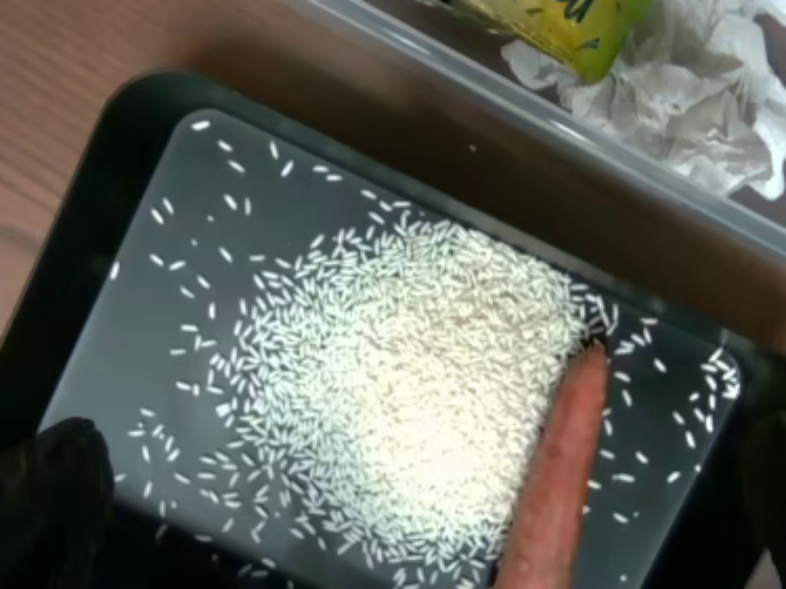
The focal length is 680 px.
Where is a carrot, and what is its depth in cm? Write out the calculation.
Position in the image: (546, 537)
Edges: (530, 464), (588, 476)
Size in the image = √((588 - 530)² + (476 - 464)²) = 59 px
Real size ≈ 2.2 cm
Depth = focal length · real size / size in the image = 680 · 2.2 / 59 = 25.4 cm
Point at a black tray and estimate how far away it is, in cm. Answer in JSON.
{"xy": [84, 365], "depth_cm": 26.4}
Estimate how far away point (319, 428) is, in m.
0.266
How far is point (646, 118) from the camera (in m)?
0.225
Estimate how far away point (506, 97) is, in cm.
24.6
